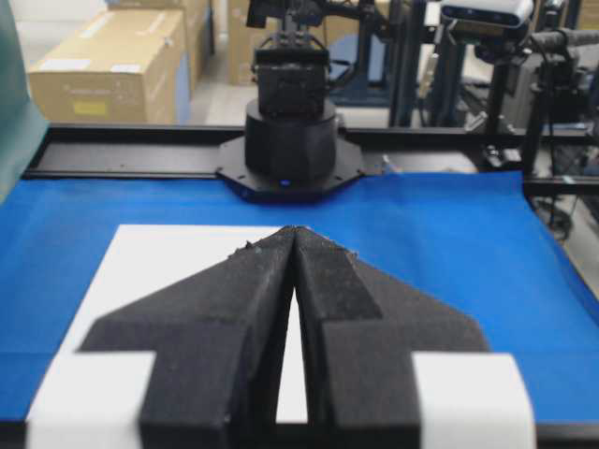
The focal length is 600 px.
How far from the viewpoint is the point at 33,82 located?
2.12 metres

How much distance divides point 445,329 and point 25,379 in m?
0.06

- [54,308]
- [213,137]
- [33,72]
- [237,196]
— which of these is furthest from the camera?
[33,72]

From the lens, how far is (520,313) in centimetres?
9.9

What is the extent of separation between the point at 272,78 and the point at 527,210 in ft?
1.15

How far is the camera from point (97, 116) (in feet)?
7.14

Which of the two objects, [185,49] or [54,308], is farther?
[185,49]

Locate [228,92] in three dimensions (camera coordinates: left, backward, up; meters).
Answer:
(0.360, -3.544, 0.766)

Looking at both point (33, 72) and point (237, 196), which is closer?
point (237, 196)

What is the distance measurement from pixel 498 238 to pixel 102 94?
1777 millimetres

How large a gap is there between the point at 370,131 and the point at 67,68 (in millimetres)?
1588

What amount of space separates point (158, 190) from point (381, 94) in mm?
2296

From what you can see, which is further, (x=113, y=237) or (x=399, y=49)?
(x=399, y=49)

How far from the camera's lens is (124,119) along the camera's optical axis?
2.18 m

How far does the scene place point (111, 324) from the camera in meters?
0.07

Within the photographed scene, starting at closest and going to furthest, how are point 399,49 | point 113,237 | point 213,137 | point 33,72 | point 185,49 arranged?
point 113,237 < point 213,137 < point 399,49 < point 33,72 < point 185,49

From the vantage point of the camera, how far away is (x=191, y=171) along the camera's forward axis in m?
0.81

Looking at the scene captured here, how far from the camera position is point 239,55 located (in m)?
3.52

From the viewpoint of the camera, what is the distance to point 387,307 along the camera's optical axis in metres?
0.07

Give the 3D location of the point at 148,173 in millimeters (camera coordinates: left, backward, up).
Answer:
(188, -794, 63)

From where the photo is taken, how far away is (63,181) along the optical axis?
0.78m

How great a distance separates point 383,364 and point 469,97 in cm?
292.9

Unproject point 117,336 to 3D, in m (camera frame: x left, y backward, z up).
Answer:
(0.018, -0.063, -0.012)
